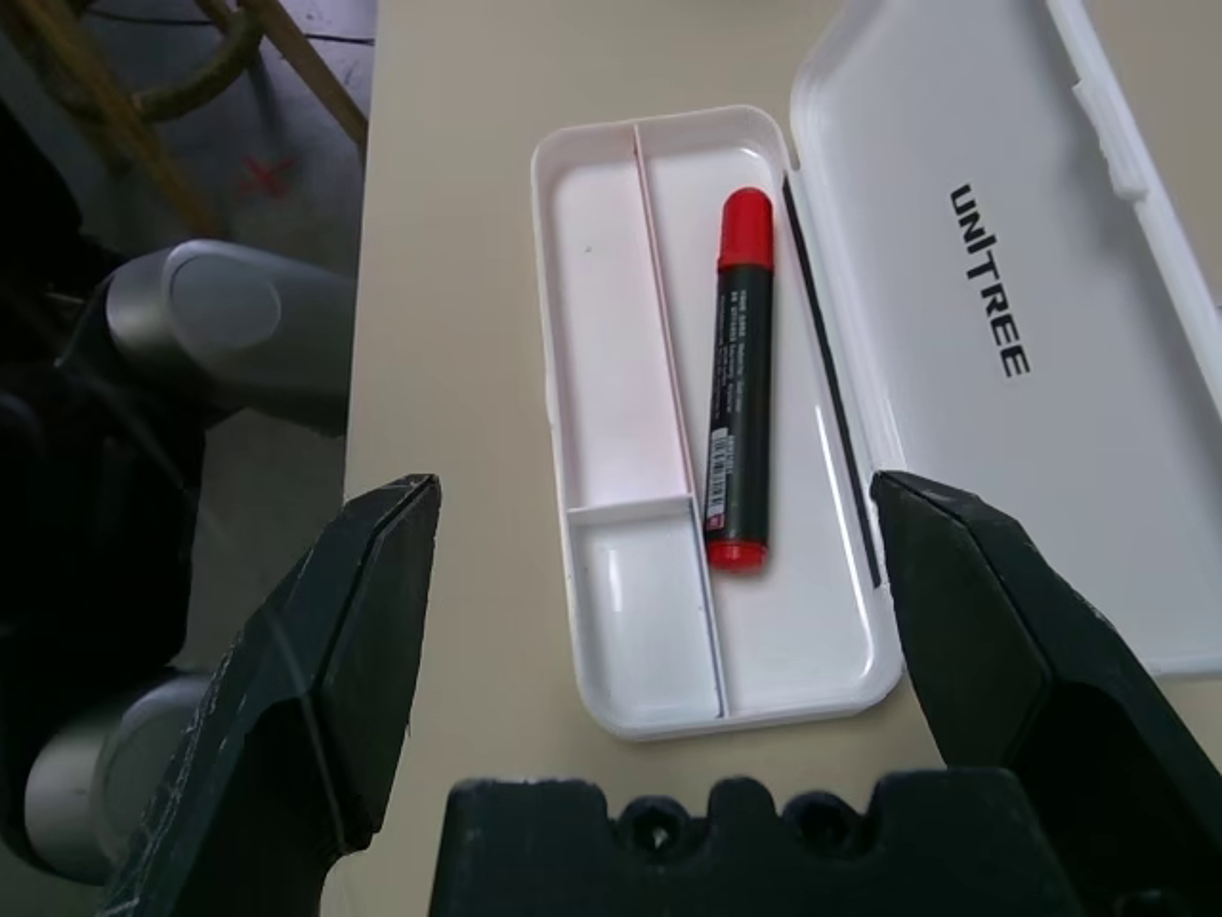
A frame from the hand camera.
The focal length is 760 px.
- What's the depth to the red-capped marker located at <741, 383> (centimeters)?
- 22.2 cm
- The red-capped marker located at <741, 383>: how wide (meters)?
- 0.017 m
